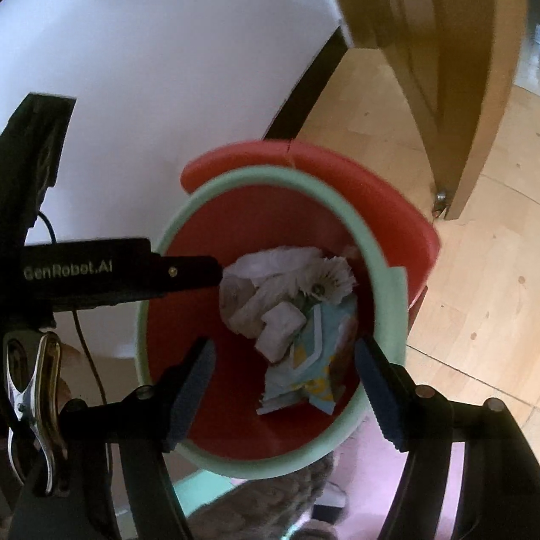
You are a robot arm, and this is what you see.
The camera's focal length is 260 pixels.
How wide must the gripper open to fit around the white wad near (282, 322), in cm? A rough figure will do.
Approximately 5 cm.

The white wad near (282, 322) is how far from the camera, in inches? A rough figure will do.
Roughly 13 in from the viewpoint.

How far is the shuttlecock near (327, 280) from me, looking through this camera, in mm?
Maybe 322 mm.

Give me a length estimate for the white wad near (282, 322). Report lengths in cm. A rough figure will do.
Around 8 cm long.

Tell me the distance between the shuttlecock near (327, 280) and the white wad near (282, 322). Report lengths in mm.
Around 79 mm, point to point.

